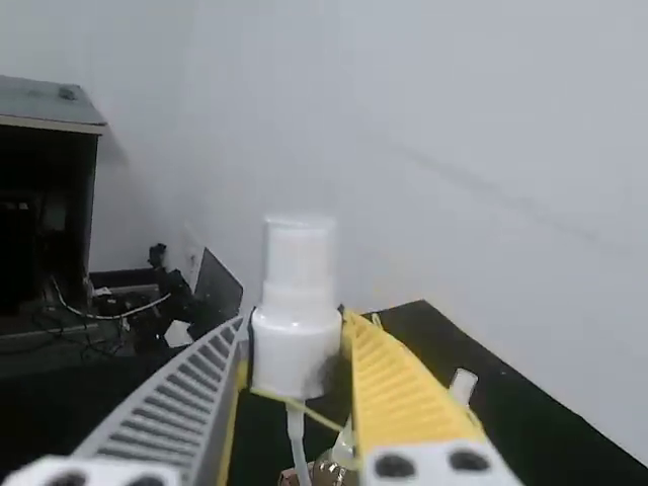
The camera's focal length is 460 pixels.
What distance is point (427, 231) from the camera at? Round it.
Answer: 87 cm
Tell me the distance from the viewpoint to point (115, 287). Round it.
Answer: 204 cm
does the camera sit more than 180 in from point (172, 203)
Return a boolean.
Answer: false
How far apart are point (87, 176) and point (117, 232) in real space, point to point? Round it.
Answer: 27 cm
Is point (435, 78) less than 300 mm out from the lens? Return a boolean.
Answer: false
